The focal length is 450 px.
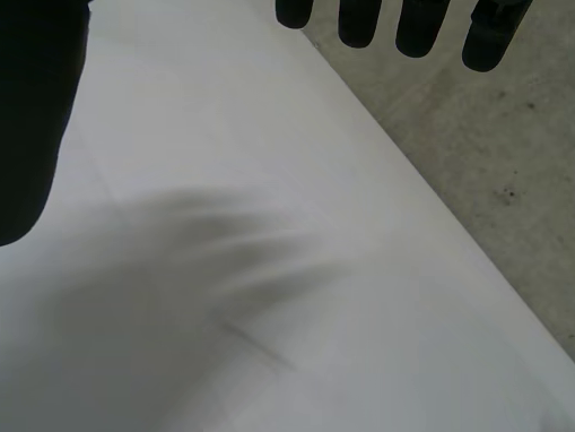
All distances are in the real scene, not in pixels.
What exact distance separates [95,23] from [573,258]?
1.961ft

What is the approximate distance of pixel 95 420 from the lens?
14.6 cm

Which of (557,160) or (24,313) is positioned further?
(557,160)

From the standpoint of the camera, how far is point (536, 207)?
1.946ft

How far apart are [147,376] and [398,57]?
0.639 metres

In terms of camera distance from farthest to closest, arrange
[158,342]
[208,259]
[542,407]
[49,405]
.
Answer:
[542,407] → [208,259] → [158,342] → [49,405]

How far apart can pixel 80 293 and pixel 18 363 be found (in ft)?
0.115

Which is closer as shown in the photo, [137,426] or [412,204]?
[137,426]

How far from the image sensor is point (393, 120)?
2.272 ft

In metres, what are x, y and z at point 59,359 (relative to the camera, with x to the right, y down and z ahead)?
(-0.078, 0.049, 0.150)

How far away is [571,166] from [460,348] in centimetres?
34.7

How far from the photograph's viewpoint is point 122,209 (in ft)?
0.696

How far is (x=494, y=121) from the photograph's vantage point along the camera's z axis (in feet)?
2.013

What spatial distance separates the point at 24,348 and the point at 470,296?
1.371ft

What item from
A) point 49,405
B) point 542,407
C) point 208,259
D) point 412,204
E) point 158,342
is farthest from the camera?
point 412,204

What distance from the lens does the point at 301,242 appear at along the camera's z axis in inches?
11.75

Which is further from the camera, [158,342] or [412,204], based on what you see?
[412,204]

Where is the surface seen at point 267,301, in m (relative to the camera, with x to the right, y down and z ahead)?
(-0.011, 0.045, 0.239)

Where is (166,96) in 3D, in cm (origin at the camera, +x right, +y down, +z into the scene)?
(-8.4, -8.3, 30.5)

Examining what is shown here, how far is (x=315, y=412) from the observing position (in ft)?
0.694

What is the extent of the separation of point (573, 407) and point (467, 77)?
1.400 feet

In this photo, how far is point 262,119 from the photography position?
38.9 cm

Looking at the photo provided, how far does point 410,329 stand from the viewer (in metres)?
0.325
